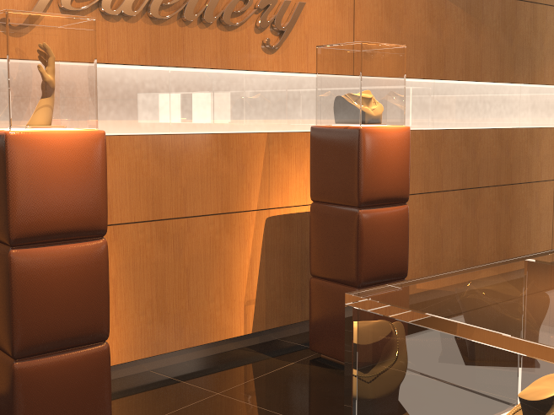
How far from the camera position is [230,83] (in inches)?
187

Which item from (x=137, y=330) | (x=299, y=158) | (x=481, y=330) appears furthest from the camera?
(x=299, y=158)

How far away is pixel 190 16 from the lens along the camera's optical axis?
4466 millimetres

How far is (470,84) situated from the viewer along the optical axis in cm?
632

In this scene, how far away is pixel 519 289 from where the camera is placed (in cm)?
149

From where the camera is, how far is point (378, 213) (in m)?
4.55

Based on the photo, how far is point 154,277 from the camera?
4.54m

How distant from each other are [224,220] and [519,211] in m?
3.36

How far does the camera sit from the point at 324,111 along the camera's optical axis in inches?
184

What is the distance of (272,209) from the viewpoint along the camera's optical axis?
5070 millimetres

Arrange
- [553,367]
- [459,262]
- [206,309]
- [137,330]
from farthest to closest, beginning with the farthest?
[459,262], [206,309], [137,330], [553,367]

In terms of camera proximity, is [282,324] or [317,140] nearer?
[317,140]

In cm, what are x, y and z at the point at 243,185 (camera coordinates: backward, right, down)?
(-489, -22, -15)

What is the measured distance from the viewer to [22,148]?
3.13 meters

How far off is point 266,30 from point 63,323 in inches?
96.6

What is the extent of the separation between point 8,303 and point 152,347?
150 cm

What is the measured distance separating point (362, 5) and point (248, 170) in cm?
156

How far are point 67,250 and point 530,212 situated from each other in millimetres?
5031

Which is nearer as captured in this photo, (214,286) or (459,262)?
(214,286)

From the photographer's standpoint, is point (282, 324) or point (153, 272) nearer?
point (153, 272)

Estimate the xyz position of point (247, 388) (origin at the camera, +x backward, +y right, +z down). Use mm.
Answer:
(-4343, -169, 1039)

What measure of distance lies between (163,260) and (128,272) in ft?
0.78

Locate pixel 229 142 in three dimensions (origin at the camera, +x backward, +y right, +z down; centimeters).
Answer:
(-479, -30, -41)
